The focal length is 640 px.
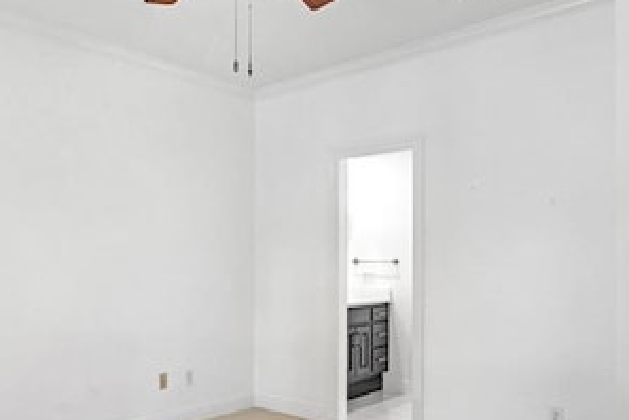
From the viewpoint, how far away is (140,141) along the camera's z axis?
4399 millimetres

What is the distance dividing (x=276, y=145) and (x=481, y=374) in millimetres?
2342

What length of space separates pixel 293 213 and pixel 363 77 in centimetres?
118

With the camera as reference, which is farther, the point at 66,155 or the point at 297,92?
the point at 297,92

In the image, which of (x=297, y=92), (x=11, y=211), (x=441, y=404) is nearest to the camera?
(x=11, y=211)

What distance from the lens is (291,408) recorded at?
4984mm

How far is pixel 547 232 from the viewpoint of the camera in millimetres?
3901

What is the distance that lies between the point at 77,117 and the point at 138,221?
836 millimetres

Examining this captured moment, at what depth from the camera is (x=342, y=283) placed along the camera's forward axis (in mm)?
4884

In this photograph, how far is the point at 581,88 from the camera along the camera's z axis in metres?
3.79

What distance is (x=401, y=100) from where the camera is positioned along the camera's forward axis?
4.55 metres

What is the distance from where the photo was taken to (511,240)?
13.2 ft

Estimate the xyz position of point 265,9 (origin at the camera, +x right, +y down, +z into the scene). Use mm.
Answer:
(-298, -1166, 3736)

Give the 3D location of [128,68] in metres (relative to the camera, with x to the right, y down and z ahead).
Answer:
(-1.30, -0.98, 4.32)

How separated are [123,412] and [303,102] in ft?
8.75

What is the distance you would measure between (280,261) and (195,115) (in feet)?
4.43

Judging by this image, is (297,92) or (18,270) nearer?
(18,270)

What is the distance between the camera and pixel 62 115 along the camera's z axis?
387 centimetres

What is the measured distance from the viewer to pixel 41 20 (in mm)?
3683

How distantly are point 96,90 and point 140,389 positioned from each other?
2048 mm

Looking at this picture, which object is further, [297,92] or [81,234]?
[297,92]

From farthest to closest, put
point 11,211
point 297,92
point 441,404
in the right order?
point 297,92, point 441,404, point 11,211

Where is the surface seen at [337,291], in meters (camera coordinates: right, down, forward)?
(0.15, 0.61, 4.87)
